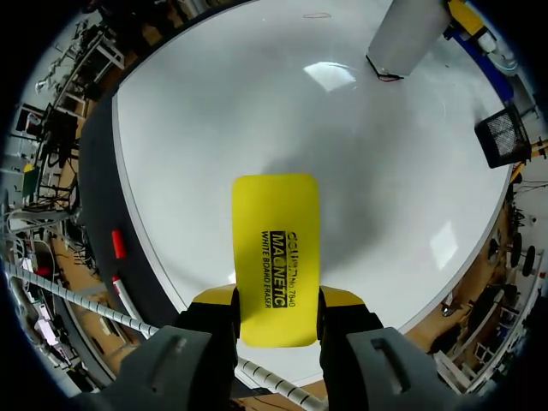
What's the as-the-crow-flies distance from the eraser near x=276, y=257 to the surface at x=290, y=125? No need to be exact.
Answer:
About 0.12 m.
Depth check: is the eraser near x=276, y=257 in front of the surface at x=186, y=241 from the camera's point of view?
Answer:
Yes.
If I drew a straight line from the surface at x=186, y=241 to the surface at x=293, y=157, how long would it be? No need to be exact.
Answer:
About 0.13 m.
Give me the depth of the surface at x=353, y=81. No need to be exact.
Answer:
About 0.15 m.
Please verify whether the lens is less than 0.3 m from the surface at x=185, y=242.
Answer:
Yes.
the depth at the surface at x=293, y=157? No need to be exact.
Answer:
About 0.15 m.
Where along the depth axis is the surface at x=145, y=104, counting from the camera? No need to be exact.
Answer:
About 0.18 m.
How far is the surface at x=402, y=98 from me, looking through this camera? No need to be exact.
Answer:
About 0.14 m.
